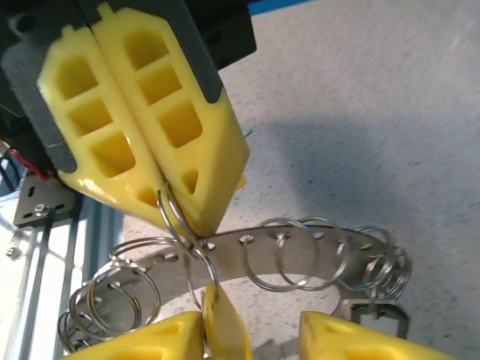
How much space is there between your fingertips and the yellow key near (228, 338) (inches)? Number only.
0.4
